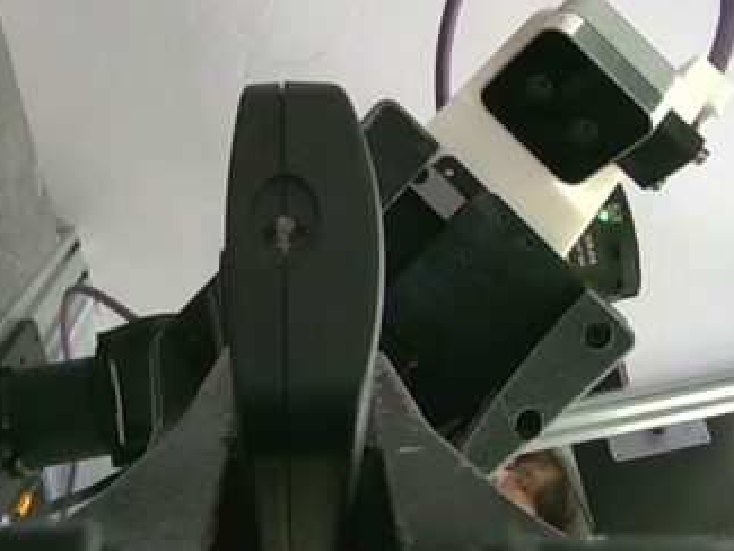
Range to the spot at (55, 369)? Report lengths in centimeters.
53.0 cm.
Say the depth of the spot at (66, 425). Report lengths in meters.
0.513 m.
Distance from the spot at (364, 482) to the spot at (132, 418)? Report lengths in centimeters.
43.9 cm.
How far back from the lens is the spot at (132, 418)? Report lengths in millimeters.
505 mm.
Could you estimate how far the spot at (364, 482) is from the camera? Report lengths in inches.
3.6 in.
